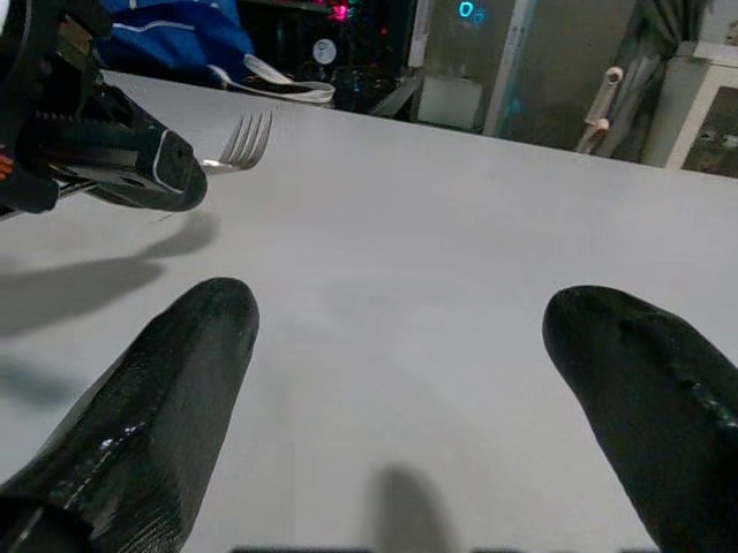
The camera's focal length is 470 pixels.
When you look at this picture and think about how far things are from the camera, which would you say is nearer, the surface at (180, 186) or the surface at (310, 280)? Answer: The surface at (180, 186)
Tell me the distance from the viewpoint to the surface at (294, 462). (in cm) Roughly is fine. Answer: About 13 cm
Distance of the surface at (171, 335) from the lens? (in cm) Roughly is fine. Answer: About 7 cm
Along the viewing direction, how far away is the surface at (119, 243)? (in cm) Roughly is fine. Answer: About 22 cm
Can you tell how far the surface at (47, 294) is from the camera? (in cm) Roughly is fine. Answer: About 18 cm
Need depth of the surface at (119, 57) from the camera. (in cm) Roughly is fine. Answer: About 67 cm
